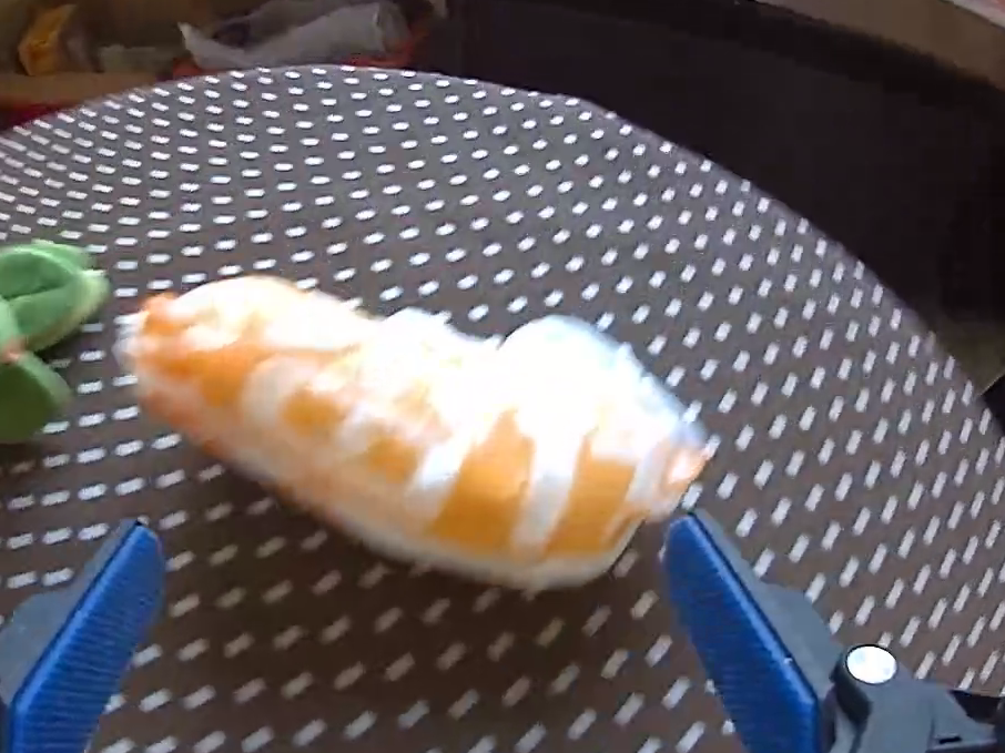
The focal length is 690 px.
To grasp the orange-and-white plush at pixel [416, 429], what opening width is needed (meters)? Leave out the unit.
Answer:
0.055
